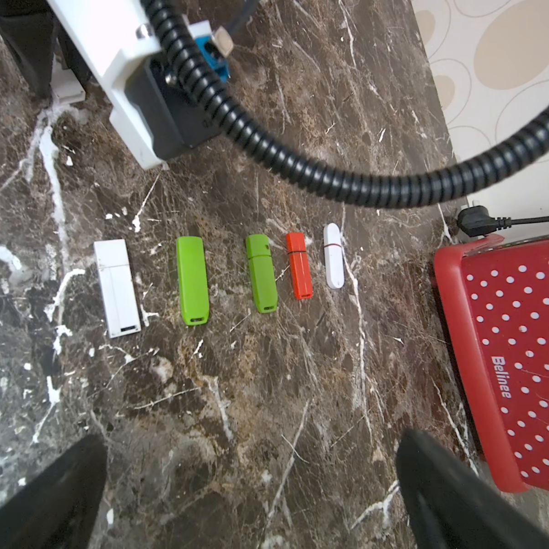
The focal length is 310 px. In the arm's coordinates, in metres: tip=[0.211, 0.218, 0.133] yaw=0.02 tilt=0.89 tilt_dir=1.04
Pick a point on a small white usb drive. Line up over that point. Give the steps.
Small white usb drive: at (113, 264)
Going straight down, the gripper lands at: (151, 401)
Error right in the image ≈ -0.032 m
Error up in the image ≈ 0.078 m
Image right, in the arm's axes = (cos(yaw), sin(yaw)) = (cos(0.02), sin(0.02)) = (1.000, 0.020)
Image up, in the arm's axes = (-sin(yaw), cos(yaw)) = (-0.020, 1.000)
Move = error right · image right + error up · image up = -0.032 · (1.000, 0.020) + 0.078 · (-0.020, 1.000) = (-0.034, 0.077) m
New position = tip + move = (0.211, 0.218) + (-0.034, 0.077) = (0.177, 0.295) m
Distance to move = √((-0.034)² + 0.077²) = 0.084 m
Lined up to begin with (within 0.02 m)? 0.084 ≥ 0.02, so no
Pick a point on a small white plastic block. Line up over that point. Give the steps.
Small white plastic block: at (330, 233)
Going straight down, the gripper lands at: (151, 401)
Error right in the image ≈ 0.153 m
Error up in the image ≈ 0.135 m
Image right, in the arm's axes = (cos(yaw), sin(yaw)) = (cos(0.02), sin(0.02)) = (1.000, 0.020)
Image up, in the arm's axes = (-sin(yaw), cos(yaw)) = (-0.020, 1.000)
Move = error right · image right + error up · image up = 0.153 · (1.000, 0.020) + 0.135 · (-0.020, 1.000) = (0.150, 0.138) m
New position = tip + move = (0.211, 0.218) + (0.150, 0.138) = (0.361, 0.356) m
Distance to move = √(0.150² + 0.138²) = 0.204 m
Lined up to begin with (within 0.02 m)? 0.204 ≥ 0.02, so no
